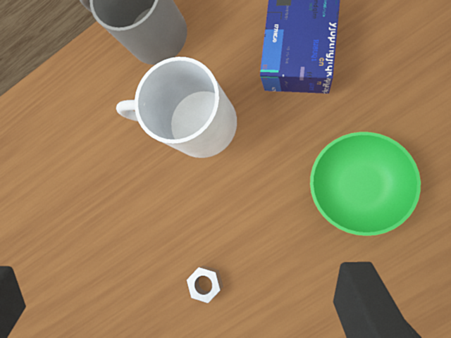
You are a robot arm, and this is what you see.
distance from camera to the box at 300,46	13.5 inches
the mug at 183,108 z distance from camera	16.0 inches
the spot at pixel 162,95 camera range	14.4 inches
the bowl at 365,184 camera distance	14.0 inches
the nut at 196,287 distance from viewpoint	14.7 inches
range to the spot at pixel 279,140	15.1 inches
farthest of the spot at pixel 8,72 and the spot at pixel 421,35	the spot at pixel 8,72
further back: the spot at pixel 370,112 or the spot at pixel 118,142	the spot at pixel 118,142
